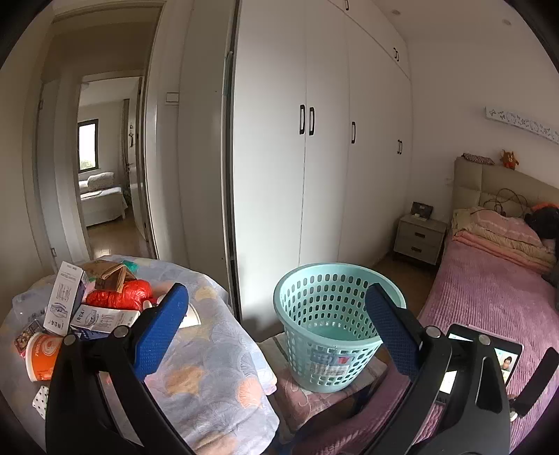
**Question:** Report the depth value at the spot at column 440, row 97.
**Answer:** 133.3 centimetres

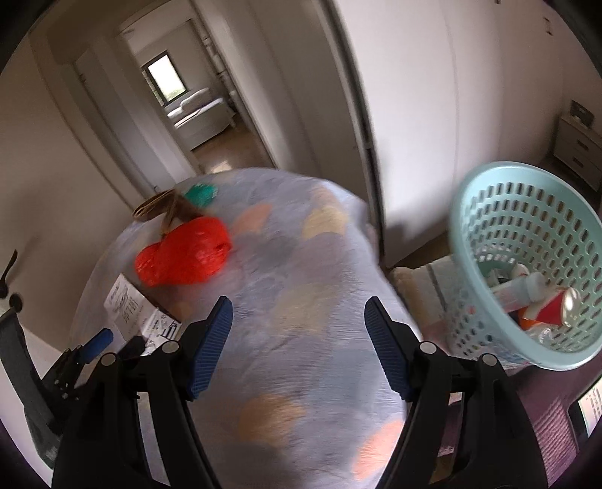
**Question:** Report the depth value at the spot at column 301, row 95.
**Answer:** 74.2 centimetres

